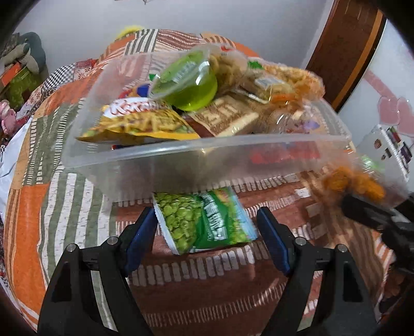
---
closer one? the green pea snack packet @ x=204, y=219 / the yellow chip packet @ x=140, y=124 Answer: the yellow chip packet
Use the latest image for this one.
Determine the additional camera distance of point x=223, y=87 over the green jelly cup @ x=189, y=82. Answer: 0.032 m
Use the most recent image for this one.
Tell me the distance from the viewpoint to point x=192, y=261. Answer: 0.102 m
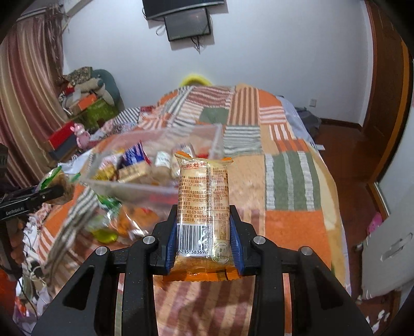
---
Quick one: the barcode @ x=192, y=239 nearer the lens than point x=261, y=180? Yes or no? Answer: yes
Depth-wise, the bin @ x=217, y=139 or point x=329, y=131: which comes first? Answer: the bin @ x=217, y=139
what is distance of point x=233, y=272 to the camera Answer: 0.081 m
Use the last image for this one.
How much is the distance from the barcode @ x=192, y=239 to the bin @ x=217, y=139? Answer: 0.196 m
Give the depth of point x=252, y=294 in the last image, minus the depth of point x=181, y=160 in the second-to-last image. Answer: 0.050 m
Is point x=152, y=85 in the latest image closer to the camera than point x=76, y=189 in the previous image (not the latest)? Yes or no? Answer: no
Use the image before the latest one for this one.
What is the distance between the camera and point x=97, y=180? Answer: 0.087 m
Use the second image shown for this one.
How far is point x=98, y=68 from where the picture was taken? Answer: 1.311 m
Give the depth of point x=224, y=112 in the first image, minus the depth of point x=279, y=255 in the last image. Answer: 0.059 m
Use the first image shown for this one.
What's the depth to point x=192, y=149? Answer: 0.080 m
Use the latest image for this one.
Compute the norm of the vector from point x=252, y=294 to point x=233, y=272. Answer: 0.107 m
